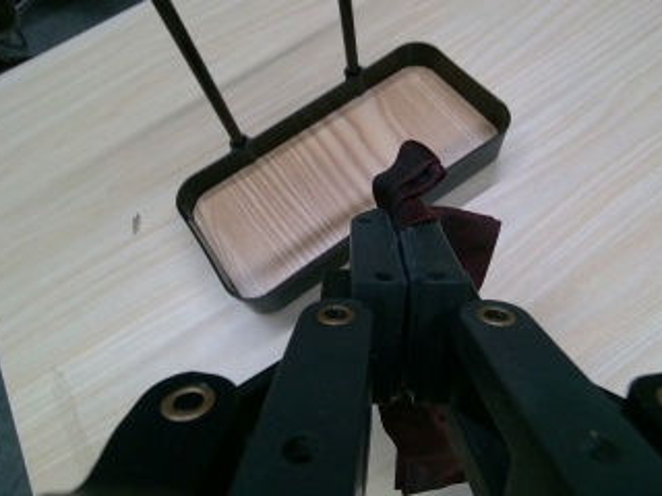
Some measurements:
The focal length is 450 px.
Judging from the image, how far is the point at (313, 160) from the point at (193, 151)? (Unit: m)
Answer: 0.097
Is the point at (313, 160) located more distant from the camera compared to the point at (162, 122)?
Answer: no
how far is it the point at (162, 122) to the point at (334, 131)
(Unit: m)
Answer: 0.141
I need to know which is nearer the camera, the point at (303, 21) or the point at (369, 184).
Answer: point at (369, 184)
